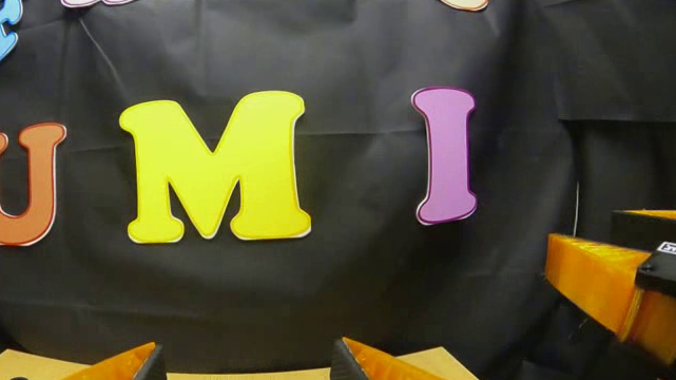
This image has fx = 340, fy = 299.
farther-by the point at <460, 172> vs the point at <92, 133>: 16.8 cm.
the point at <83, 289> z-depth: 47.6 cm.
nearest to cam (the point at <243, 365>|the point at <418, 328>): The point at <243, 365>.
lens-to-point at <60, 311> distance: 45.7 cm.
